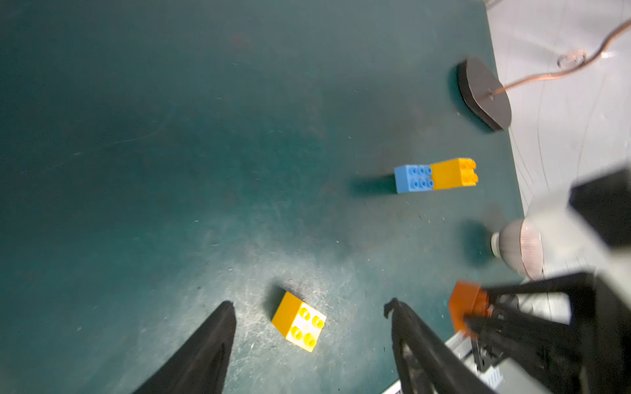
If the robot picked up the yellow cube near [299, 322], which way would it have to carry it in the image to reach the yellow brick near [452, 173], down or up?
Up
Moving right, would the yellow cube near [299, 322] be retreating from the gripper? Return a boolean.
False
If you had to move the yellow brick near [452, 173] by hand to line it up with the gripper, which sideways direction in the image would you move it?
Left
